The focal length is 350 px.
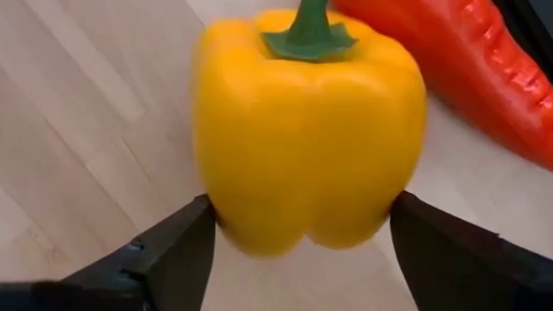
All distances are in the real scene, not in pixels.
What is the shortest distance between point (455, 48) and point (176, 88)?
11.5 cm

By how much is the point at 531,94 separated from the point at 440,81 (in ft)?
0.102

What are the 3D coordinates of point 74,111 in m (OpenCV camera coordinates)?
(-0.100, -0.022, 0.167)

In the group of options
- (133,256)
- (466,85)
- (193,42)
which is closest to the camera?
(133,256)

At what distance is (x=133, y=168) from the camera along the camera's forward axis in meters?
0.170

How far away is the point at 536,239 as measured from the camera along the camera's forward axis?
0.158 m

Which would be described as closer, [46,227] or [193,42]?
[193,42]

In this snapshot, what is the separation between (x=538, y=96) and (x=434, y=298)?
90 mm

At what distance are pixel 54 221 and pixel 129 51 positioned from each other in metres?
0.100

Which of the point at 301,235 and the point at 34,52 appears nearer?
the point at 301,235

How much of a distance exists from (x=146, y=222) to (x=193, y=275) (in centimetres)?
10.3

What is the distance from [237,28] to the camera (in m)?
0.106

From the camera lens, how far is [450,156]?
6.06 inches

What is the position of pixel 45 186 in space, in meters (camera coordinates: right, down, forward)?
(-0.122, 0.017, 0.177)

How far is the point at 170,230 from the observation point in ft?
0.254

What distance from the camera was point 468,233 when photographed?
0.254 ft

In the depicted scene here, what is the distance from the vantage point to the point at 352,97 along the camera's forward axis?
0.087 meters

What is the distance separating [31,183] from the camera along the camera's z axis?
0.177 metres

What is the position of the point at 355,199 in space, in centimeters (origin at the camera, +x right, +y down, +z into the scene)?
(2.2, 1.2, 9.7)

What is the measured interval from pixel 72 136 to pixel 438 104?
17.4 cm

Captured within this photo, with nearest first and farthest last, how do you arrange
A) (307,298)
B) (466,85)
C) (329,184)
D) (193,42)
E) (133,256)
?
(133,256)
(329,184)
(466,85)
(193,42)
(307,298)

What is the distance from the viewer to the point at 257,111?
0.087 metres

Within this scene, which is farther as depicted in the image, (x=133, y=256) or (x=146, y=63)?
(x=146, y=63)
